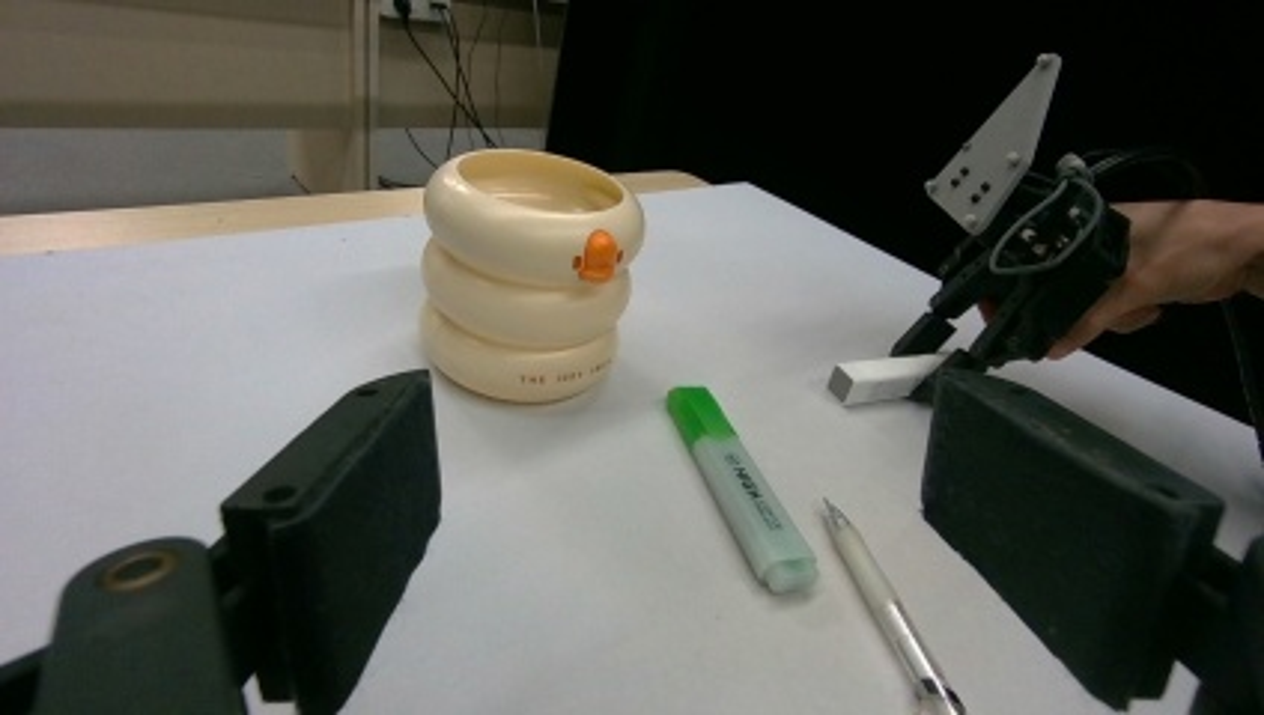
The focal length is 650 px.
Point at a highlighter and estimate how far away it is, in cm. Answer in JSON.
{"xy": [779, 555], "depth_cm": 25.3}
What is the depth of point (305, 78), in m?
1.498
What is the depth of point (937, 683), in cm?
22.5
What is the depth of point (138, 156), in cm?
199.9
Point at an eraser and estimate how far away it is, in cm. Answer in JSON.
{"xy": [866, 379], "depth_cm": 37.4}
